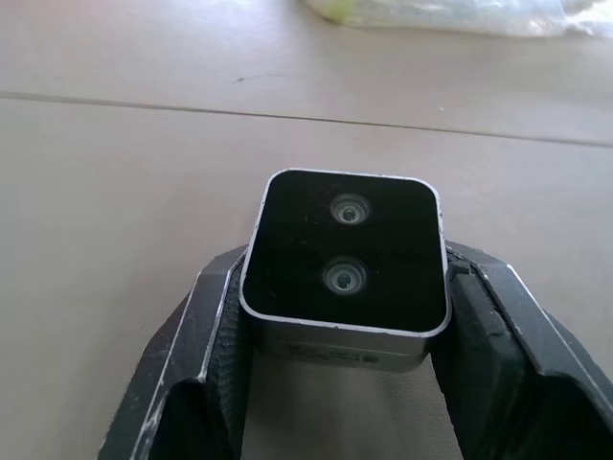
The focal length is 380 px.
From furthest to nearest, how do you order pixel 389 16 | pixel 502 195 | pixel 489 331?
1. pixel 389 16
2. pixel 502 195
3. pixel 489 331

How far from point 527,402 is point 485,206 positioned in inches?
3.60

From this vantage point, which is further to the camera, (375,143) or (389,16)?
(389,16)

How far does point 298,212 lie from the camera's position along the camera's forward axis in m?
0.091

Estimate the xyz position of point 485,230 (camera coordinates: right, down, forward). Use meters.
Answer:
(0.063, 0.000, 0.129)

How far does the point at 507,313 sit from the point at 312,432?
0.165 feet

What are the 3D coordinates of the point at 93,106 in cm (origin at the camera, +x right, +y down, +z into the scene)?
(-9.0, -5.3, 16.2)

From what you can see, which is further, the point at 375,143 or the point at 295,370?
the point at 375,143

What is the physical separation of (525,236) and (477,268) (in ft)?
0.216

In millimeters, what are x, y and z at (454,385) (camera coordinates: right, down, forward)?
(29, 30, 71)

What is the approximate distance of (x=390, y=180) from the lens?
95 mm

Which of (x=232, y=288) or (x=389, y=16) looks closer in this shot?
(x=232, y=288)

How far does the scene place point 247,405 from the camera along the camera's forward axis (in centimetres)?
8.6

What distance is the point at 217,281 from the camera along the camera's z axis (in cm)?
7.4

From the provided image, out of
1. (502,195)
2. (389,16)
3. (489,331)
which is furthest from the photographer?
(389,16)

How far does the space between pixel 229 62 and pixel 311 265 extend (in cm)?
14.8

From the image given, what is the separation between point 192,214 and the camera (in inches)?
4.80

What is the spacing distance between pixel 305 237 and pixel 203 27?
0.594ft

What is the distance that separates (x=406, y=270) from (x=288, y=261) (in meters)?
0.025

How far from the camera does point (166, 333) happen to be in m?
0.064

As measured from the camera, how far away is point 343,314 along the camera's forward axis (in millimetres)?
76

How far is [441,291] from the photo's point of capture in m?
0.075

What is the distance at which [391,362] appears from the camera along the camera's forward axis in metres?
0.080
